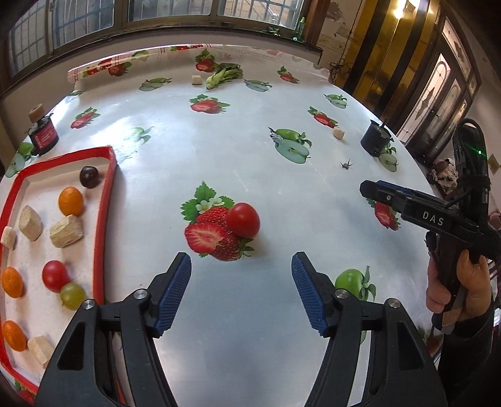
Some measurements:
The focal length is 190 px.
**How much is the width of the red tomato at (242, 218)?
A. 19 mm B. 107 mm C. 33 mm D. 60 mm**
C

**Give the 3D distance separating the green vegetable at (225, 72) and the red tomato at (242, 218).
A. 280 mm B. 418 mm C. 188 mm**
B

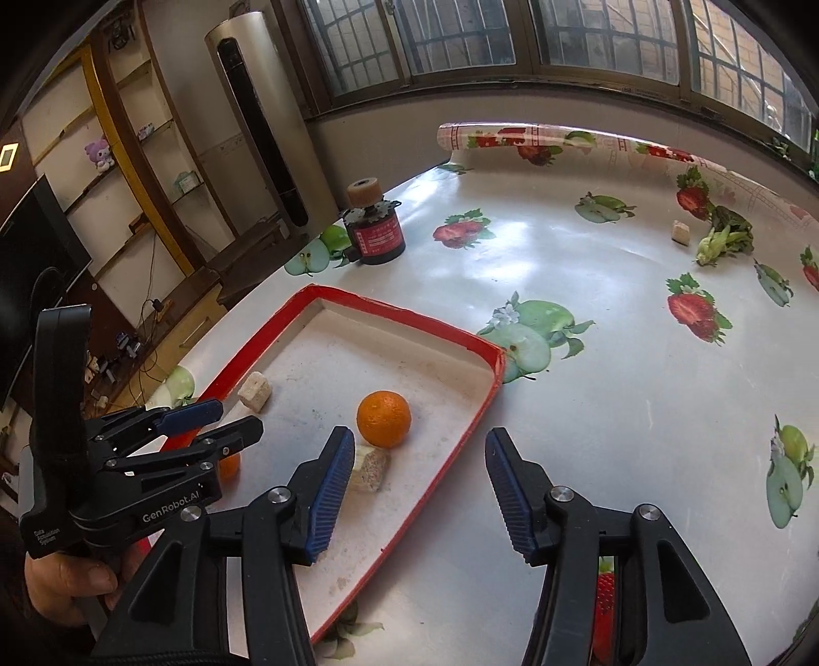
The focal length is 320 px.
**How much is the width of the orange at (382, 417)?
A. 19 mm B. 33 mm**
B

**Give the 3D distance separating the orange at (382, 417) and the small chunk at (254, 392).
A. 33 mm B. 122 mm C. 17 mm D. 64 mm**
B

